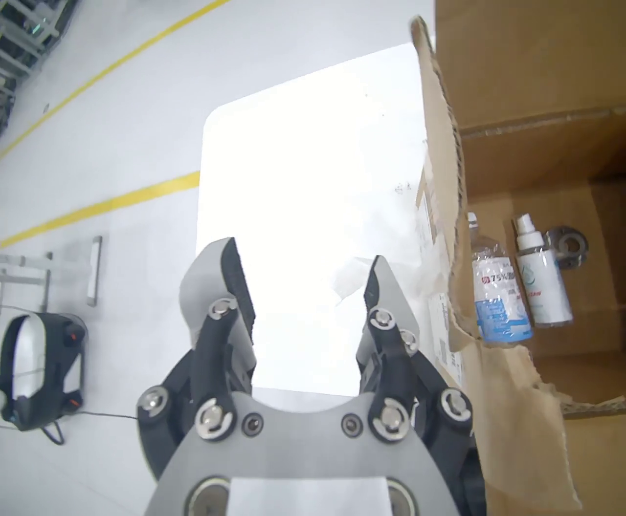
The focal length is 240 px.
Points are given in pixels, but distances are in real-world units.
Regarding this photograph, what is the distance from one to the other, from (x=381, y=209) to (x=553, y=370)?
29.2cm

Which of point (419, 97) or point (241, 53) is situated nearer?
point (419, 97)

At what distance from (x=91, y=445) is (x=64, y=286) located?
1.114 meters

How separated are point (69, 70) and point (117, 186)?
2108mm

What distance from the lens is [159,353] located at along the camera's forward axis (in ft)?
4.098

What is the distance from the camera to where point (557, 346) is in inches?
10.41

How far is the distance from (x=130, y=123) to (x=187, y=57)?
0.624 m

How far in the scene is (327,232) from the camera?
1.292 ft

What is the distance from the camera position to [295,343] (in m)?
0.384

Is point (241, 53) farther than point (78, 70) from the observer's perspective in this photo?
No

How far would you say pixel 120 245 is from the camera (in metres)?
1.483

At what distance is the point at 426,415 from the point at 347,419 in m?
0.027

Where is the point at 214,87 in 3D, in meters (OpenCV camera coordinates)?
(-0.561, -1.056, 1.388)

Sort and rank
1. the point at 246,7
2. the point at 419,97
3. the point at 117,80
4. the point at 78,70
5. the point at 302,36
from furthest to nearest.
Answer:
the point at 78,70
the point at 117,80
the point at 246,7
the point at 302,36
the point at 419,97

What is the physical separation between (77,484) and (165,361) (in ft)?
3.935

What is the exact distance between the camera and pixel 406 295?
0.339 m

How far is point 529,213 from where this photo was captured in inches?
11.59

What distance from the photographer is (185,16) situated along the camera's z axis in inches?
63.68

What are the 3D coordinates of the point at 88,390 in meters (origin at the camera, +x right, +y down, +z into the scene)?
(-1.392, 0.842, 1.388)

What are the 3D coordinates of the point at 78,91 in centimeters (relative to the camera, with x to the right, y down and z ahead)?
(-220.4, -162.5, 203.3)

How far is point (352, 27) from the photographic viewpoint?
3.688ft

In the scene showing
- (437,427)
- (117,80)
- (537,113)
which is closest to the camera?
(437,427)

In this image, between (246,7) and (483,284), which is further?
(246,7)
